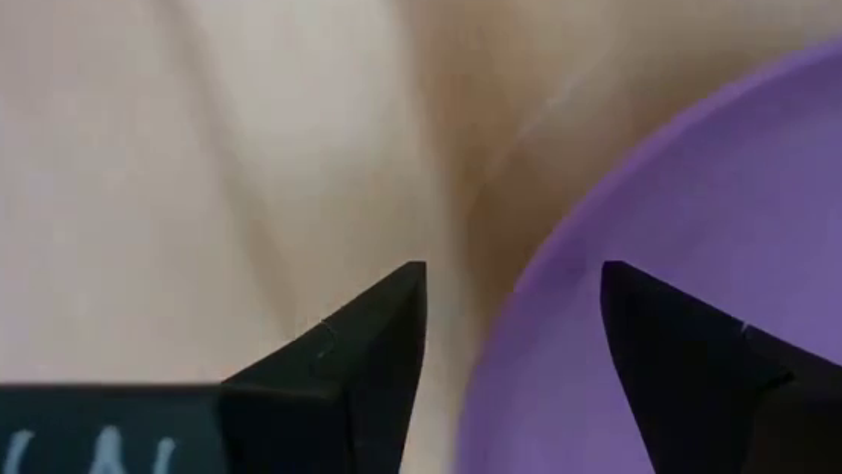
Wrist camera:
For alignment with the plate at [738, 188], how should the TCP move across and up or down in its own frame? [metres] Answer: 0.053 to the right and 0.020 up
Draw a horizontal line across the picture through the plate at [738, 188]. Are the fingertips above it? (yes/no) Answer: No.
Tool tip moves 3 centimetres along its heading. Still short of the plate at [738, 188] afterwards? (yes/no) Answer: No.
